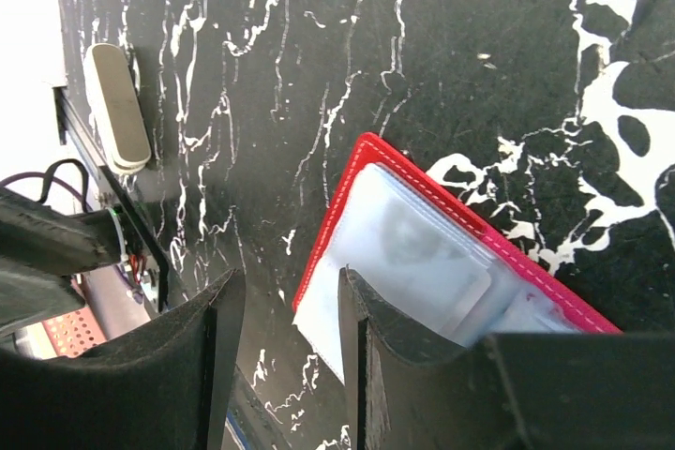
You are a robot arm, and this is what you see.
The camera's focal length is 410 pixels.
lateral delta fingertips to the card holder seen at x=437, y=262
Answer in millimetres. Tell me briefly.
Approximately 49 mm right.
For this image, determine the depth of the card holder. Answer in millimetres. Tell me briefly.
The card holder sits about 132 mm away.
